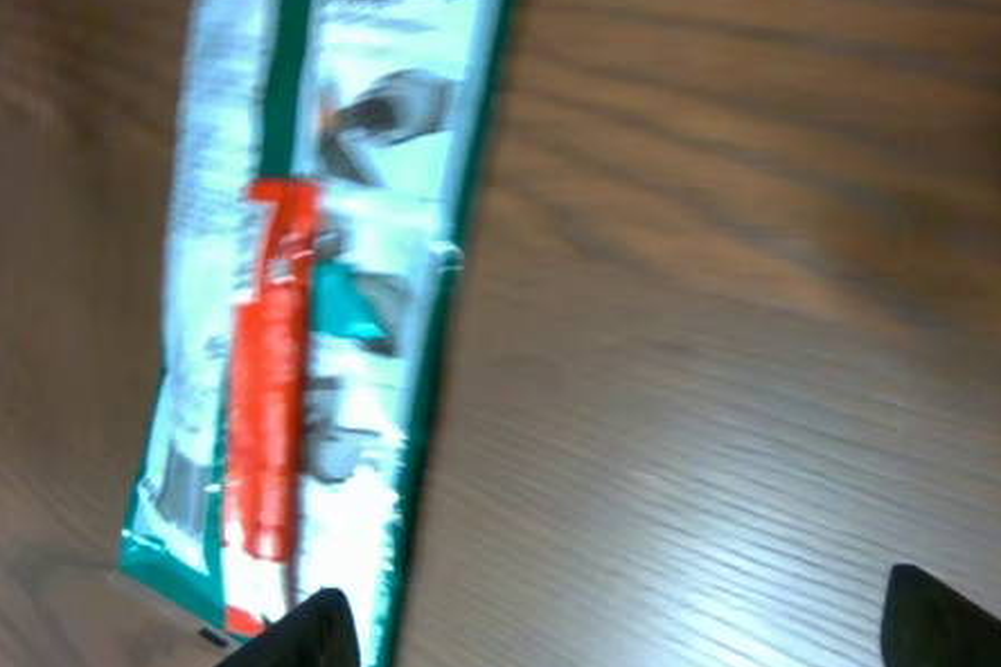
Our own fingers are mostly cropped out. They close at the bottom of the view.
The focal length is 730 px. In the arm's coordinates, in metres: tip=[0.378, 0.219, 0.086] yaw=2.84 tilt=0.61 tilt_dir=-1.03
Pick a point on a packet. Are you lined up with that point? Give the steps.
Packet: pixel (341, 61)
Going straight down, the gripper lands at: (784, 505)
Gap right in the picture ≈ -0.128 m
Gap up in the picture ≈ 0.123 m
Picture right, in the arm's axes = (cos(yaw), sin(yaw)) = (cos(2.84), sin(2.84)) = (-0.955, 0.297)
Picture up, in the arm's axes = (-sin(yaw), cos(yaw)) = (-0.297, -0.955)
Move = gap right × picture right + gap up × picture up = -0.128 × (-0.955, 0.297) + 0.123 × (-0.297, -0.955) = (0.086, -0.155) m
Target = tip + move = (0.378, 0.219) + (0.086, -0.155) = (0.464, 0.064) m
Distance to move = √(0.086² + (-0.155)²) = 0.177 m
Lined up (within 0.02 m)? 0.177 ≥ 0.02, so no
